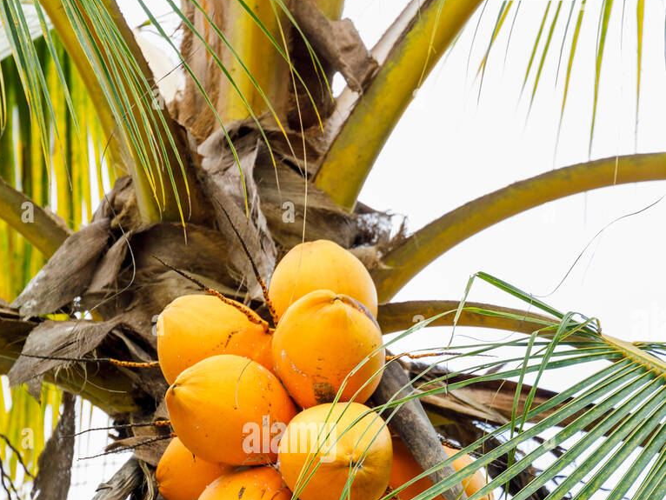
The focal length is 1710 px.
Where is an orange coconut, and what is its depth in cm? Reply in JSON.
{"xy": [229, 410], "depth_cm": 274.2}
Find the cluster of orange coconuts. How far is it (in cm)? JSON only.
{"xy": [297, 443], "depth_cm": 264.1}
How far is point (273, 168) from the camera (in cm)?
351.6
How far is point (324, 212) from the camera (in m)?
3.52
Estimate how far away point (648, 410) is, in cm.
254.2
